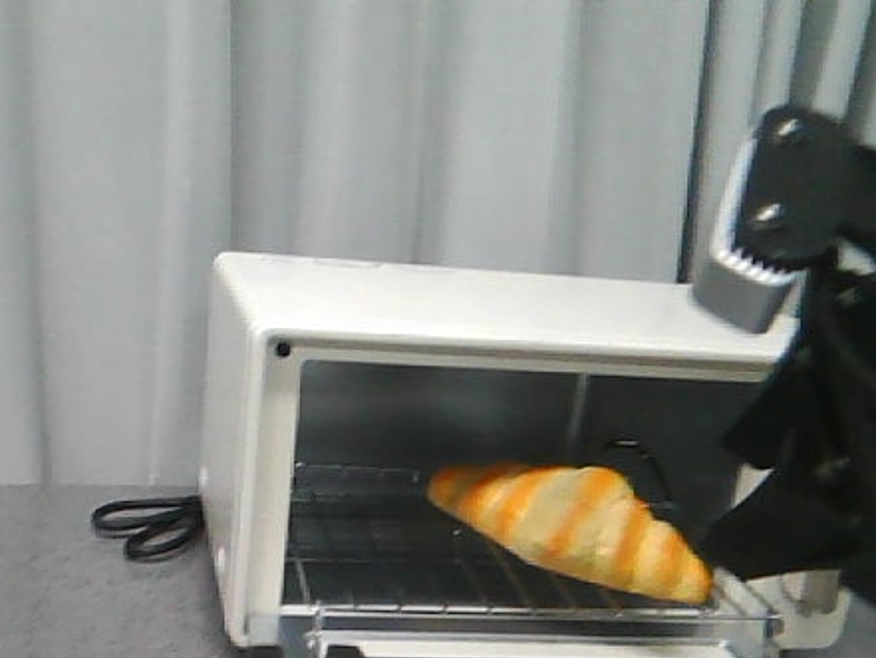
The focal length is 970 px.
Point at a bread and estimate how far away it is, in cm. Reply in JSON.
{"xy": [577, 521], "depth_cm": 51.3}
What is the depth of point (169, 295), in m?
0.714
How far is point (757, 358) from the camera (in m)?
0.494
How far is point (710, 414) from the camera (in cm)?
59.6
